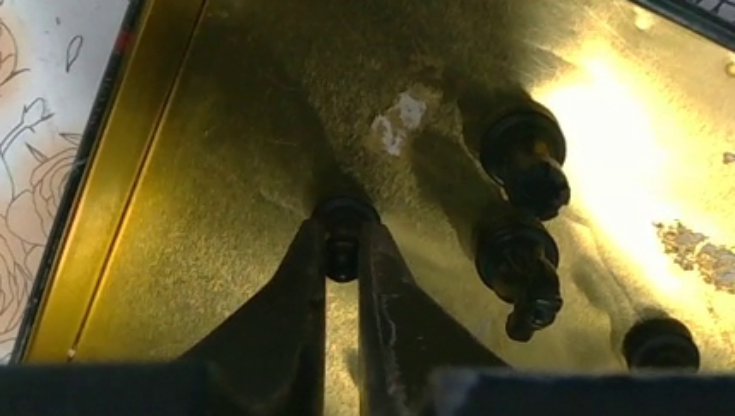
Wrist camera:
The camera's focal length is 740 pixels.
Question: How far is the gold tin at pixel (x=374, y=5) from me, looking through this camera (cm)? A rough figure will do. Number only.
Answer: 15

Question: What depth does the camera see the spot at pixel (x=105, y=5) at (cm)? A rough figure will do. Number only.
Answer: 15

Question: Which has the larger distance to the camera, the spot at pixel (x=314, y=375) or the spot at pixel (x=40, y=91)?
Answer: spot at pixel (x=40, y=91)

Question: Based on this photo, what's the distance between the spot at pixel (x=470, y=243) and the gold tin at pixel (x=374, y=5) (cm)? A rough figure will do. Number only.
Answer: 6

